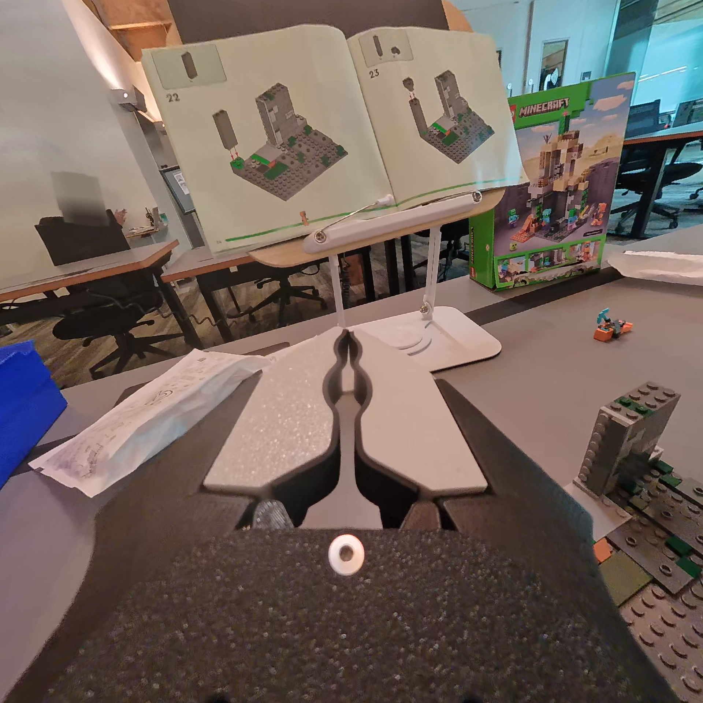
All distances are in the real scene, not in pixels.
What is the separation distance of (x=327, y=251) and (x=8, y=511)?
400mm

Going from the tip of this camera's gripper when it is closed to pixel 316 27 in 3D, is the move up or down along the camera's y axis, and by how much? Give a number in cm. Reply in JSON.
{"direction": "up", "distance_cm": 29.4}

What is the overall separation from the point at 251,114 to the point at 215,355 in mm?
313

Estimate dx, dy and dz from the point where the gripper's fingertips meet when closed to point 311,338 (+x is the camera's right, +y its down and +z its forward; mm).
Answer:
(-66, -13, 346)

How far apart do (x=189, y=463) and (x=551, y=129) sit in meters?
0.58

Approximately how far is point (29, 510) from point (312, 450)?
38.6 centimetres

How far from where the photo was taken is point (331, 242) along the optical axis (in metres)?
0.29

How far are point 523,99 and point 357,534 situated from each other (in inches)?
22.06

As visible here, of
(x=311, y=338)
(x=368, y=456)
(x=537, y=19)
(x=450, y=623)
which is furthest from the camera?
(x=537, y=19)

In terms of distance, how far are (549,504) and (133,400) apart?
478 millimetres

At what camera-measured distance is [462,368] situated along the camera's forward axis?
0.35 meters

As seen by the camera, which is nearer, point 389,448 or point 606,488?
point 389,448

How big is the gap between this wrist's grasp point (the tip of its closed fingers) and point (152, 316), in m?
3.45

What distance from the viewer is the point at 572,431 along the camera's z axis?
25.0 centimetres

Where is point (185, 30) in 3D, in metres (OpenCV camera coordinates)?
(-0.147, -0.283, 0.260)

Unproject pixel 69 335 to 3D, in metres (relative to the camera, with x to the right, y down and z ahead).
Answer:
(-1.642, -0.093, 1.714)

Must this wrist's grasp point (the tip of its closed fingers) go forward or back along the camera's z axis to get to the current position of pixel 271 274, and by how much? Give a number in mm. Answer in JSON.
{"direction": "forward", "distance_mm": 1573}

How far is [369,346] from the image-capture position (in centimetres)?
11.1

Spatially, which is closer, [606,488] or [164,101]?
[606,488]

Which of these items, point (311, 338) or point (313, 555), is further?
point (311, 338)

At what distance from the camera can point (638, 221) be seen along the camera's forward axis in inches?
100.19

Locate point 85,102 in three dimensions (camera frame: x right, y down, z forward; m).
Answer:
(-2.809, -2.631, 3.115)

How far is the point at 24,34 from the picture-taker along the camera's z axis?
2783mm

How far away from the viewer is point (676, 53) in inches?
155.52

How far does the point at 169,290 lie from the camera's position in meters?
1.69

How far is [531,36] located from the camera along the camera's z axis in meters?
3.99

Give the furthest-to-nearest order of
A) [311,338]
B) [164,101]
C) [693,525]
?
[311,338]
[164,101]
[693,525]
